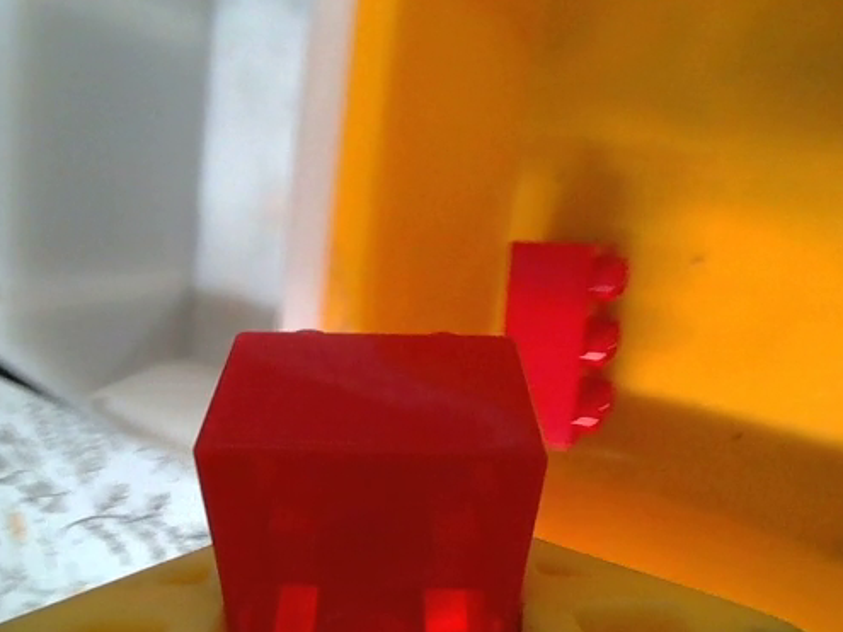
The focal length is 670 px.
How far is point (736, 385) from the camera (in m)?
0.165
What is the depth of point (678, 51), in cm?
16.2
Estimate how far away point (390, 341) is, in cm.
7.6
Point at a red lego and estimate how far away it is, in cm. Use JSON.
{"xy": [367, 503], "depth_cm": 6.3}
